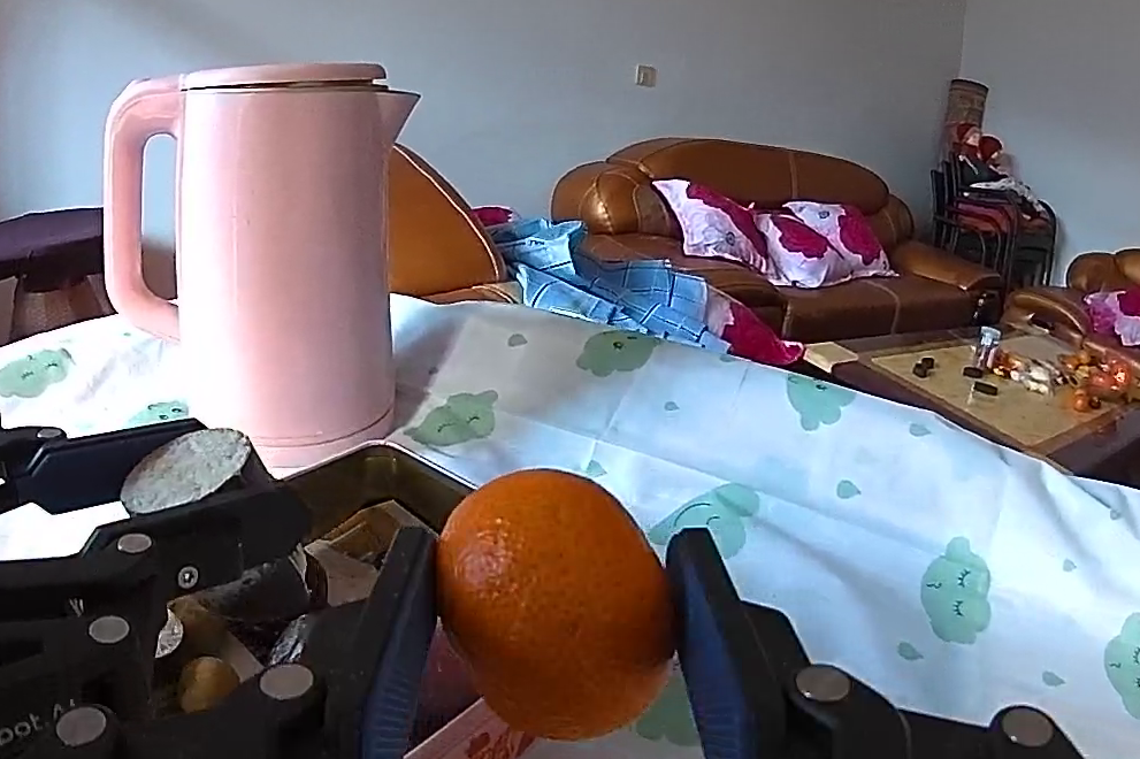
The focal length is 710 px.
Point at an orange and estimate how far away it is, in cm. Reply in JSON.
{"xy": [555, 607], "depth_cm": 9.9}
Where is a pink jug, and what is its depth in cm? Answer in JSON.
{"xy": [281, 322], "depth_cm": 37.2}
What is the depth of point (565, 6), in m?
2.55
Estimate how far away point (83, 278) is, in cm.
164.4
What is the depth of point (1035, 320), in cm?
274.3
